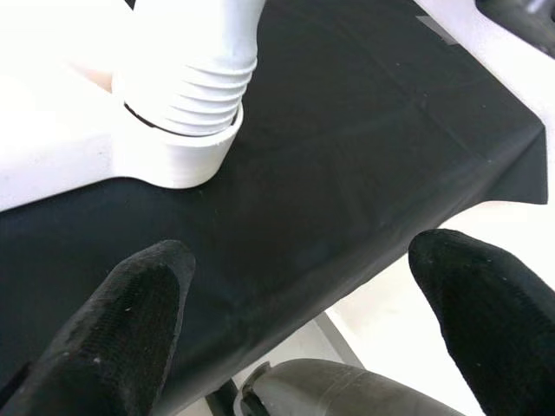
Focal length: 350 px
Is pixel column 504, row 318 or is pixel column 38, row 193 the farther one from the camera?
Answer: pixel column 38, row 193
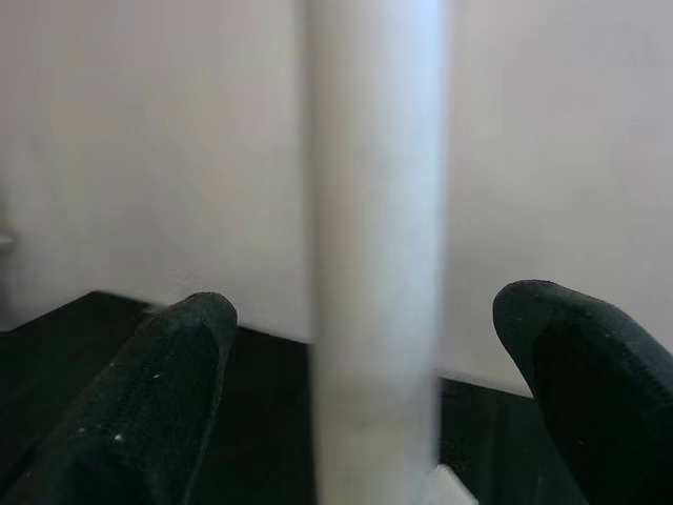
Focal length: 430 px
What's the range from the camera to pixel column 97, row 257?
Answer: approximately 32.9 inches
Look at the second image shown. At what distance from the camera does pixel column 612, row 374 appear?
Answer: approximately 2.6 inches
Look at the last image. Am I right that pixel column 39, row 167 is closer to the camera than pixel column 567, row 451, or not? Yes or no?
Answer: no
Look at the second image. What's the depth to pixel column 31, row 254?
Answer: approximately 34.5 inches
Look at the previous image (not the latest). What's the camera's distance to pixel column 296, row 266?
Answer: approximately 8.6 inches
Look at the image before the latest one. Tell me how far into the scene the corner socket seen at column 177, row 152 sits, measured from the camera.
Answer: approximately 7.3 inches
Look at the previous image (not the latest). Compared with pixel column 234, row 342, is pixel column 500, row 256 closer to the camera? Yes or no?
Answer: yes
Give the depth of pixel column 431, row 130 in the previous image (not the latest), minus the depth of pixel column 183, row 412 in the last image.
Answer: 11.0 inches
